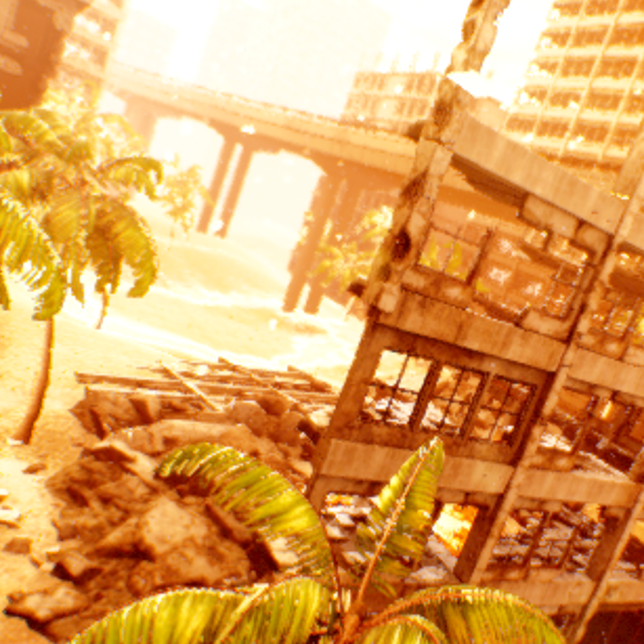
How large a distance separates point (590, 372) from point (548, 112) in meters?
57.1

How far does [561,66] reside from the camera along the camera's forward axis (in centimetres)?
6466

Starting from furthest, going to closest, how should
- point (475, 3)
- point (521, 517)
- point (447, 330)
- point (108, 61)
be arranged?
point (108, 61) → point (521, 517) → point (447, 330) → point (475, 3)

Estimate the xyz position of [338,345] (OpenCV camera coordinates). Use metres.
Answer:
(2.20, 2.49, 70.32)

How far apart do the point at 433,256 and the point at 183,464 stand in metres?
47.2

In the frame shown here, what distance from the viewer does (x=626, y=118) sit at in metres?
56.0

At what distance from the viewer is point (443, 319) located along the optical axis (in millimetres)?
12430

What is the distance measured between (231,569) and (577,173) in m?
32.2

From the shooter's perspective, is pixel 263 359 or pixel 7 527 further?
pixel 263 359

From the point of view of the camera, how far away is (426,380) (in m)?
12.9

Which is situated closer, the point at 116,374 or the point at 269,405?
the point at 269,405

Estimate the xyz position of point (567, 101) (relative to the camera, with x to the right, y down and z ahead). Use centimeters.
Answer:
(2611, -2318, 6852)

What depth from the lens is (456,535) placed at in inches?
1001

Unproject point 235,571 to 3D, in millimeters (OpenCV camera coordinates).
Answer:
(-2156, 6663, 18150)

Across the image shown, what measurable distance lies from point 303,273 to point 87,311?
27576 mm

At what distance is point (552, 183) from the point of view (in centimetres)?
1252

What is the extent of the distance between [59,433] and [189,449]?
1989cm

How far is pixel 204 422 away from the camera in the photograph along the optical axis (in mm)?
28602

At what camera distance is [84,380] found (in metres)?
32.7

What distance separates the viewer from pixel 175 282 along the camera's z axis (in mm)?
73776

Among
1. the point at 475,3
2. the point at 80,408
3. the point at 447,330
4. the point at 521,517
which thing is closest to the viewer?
the point at 475,3

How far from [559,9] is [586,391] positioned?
66252 millimetres

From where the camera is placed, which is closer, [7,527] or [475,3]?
[475,3]
